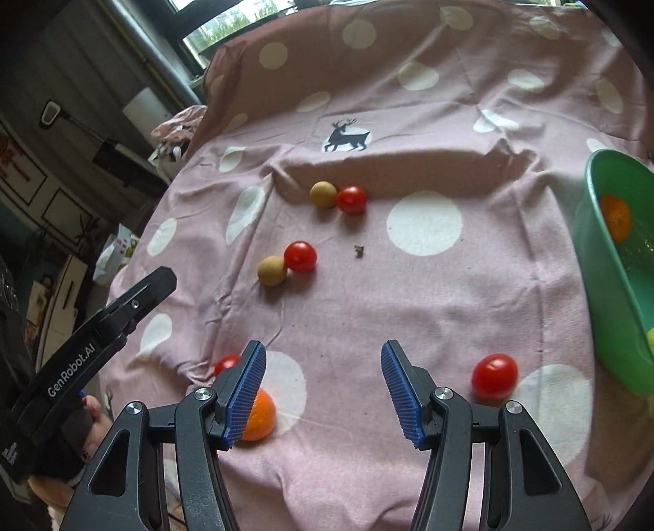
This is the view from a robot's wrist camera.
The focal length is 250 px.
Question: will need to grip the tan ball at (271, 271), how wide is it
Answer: 2.6 centimeters.

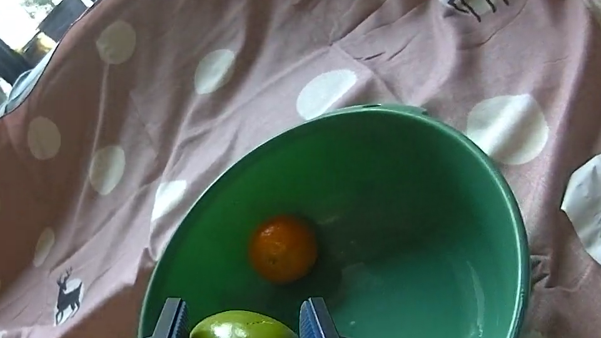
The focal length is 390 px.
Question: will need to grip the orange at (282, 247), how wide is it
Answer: 4.5 centimeters.

